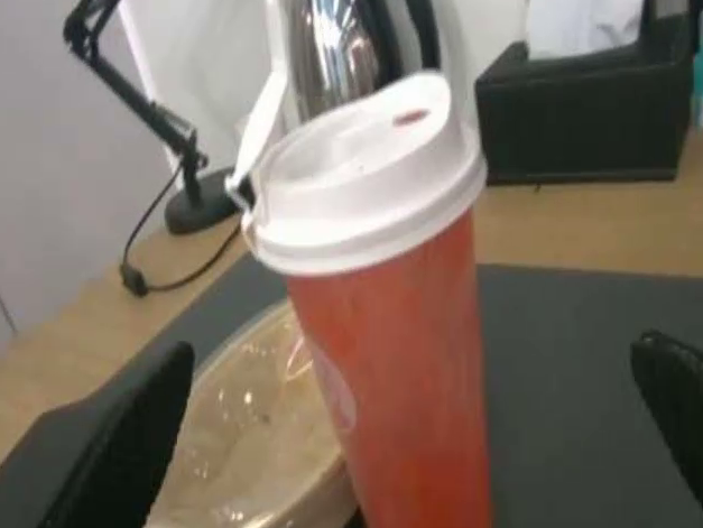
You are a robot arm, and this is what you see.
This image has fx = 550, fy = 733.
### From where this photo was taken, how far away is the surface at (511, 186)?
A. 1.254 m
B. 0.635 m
B.

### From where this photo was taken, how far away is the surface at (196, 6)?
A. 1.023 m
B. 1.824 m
A.

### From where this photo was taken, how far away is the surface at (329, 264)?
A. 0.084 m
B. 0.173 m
B.

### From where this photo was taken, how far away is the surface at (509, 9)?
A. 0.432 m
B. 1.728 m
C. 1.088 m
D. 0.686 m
D.

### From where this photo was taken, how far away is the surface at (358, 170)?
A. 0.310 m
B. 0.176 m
B.

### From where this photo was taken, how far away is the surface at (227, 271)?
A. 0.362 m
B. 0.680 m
B.

